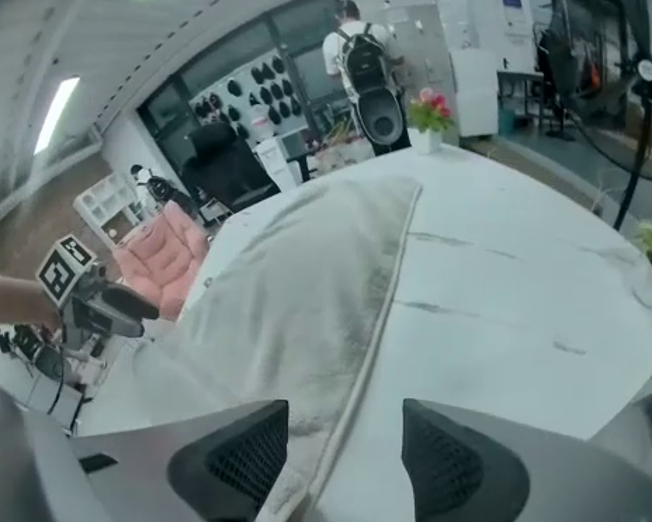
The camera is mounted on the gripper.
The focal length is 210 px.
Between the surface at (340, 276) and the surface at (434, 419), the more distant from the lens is the surface at (340, 276).
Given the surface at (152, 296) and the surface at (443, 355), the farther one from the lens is the surface at (152, 296).
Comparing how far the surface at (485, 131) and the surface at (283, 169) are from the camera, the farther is the surface at (283, 169).
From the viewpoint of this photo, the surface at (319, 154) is 111.6 inches away.
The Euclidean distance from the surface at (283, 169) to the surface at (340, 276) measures 119.6 inches.
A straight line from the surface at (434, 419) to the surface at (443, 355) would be 3.7 inches long.
